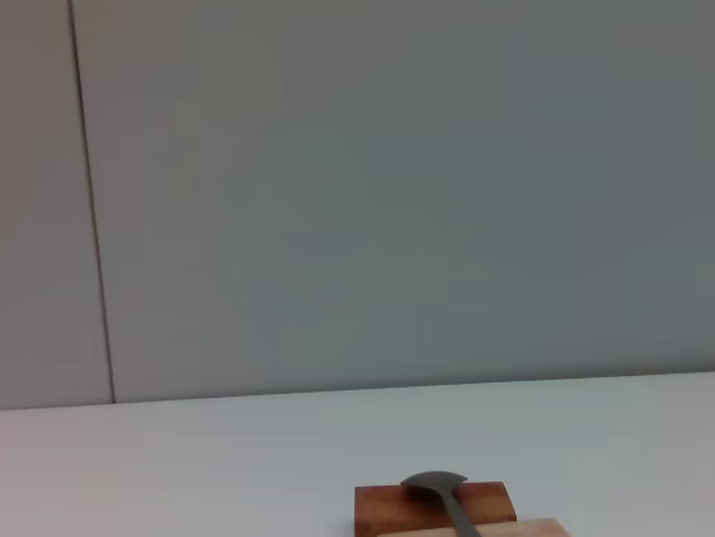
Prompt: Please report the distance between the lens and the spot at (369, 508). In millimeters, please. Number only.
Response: 284

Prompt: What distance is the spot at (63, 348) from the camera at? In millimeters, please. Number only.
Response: 481

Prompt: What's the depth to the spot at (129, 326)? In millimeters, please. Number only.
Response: 480

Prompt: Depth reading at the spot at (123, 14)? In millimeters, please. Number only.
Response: 443

